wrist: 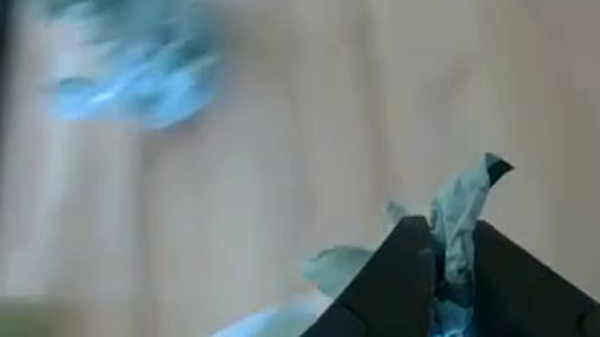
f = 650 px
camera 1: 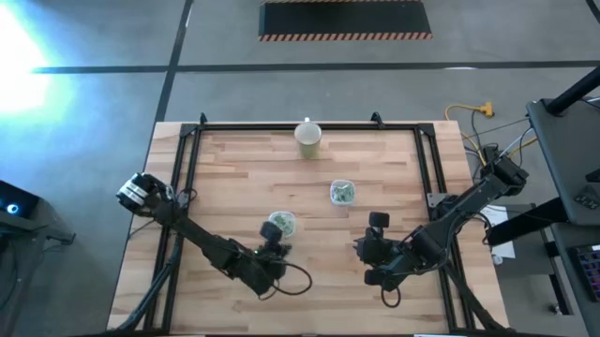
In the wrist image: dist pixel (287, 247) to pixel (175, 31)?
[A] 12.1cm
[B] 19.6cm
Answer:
[A] 12.1cm
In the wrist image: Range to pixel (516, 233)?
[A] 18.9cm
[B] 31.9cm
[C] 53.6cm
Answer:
[A] 18.9cm
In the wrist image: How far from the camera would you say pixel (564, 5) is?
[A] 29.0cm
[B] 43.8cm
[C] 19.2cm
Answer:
[C] 19.2cm
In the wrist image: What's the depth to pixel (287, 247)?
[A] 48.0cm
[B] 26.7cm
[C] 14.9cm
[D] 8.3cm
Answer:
[B] 26.7cm
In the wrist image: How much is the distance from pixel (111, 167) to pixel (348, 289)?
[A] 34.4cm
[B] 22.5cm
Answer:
[A] 34.4cm
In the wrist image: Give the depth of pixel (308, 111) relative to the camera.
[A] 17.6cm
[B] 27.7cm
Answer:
[B] 27.7cm
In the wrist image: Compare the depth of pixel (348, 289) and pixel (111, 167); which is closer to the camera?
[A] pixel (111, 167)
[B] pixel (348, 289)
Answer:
[B] pixel (348, 289)
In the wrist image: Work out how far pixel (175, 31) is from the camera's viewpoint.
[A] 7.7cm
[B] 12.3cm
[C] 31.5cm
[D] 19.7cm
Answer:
[C] 31.5cm
